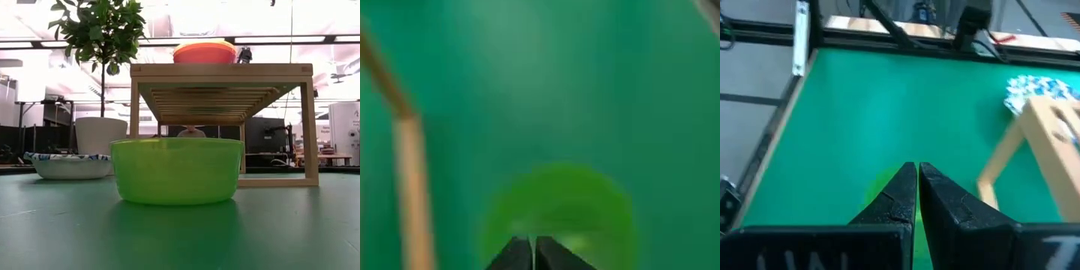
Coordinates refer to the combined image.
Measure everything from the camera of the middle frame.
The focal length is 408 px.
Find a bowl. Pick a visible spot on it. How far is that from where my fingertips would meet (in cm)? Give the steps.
Where the fingertips would meet: pixel (532, 254), depth ≈ 11.0 cm
Bowl: pixel (561, 219), depth ≈ 33.5 cm
Forward = object depth − fingertip depth = 33.5 − 11.0 = 22.5 cm
Right of the fingertips ≈ 4.4 cm
Down from the fingertips ≈ 1.1 cm
Distance = √(forward² + right² + down²) = √(22.5² + 4.4² + 1.1²) = 23.0 cm
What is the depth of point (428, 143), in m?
0.41
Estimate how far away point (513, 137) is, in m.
0.39
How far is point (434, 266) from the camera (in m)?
0.34
